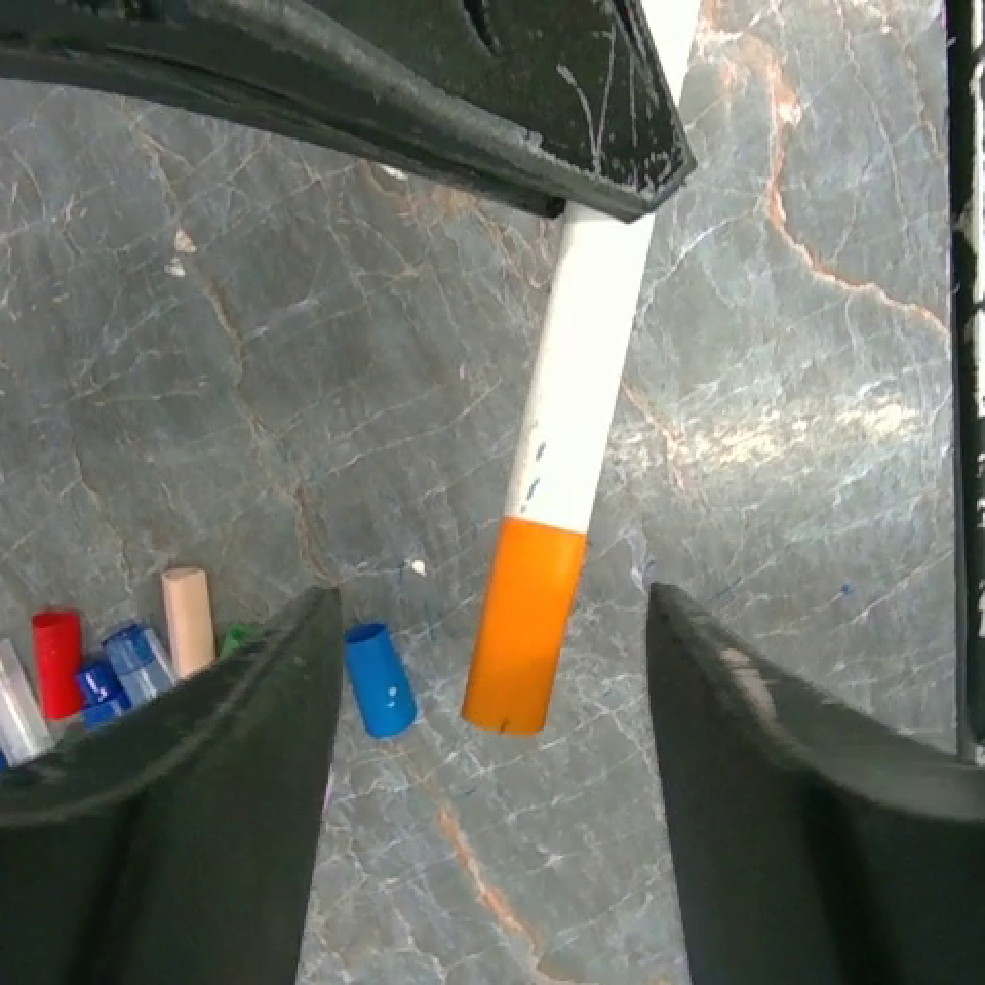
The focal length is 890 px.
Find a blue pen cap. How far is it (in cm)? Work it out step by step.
Location: (372, 657)
Edges: (360, 624), (396, 733)
Apparent size = √((396 - 360)² + (733 - 624)²) = 115 px
True size ≈ 3.3 cm
Depth = focal length · true size / apparent size = 890 · 3.3 / 115 = 25.5 cm
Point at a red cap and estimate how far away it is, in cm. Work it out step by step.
Location: (58, 645)
Edges: (55, 609), (64, 718)
Apparent size = √((64 - 55)² + (718 - 609)²) = 109 px
True size ≈ 3.2 cm
Depth = focal length · true size / apparent size = 890 · 3.2 / 109 = 26.1 cm
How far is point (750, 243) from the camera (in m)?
0.243
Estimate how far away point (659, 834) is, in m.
0.285
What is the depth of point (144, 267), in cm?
23.9
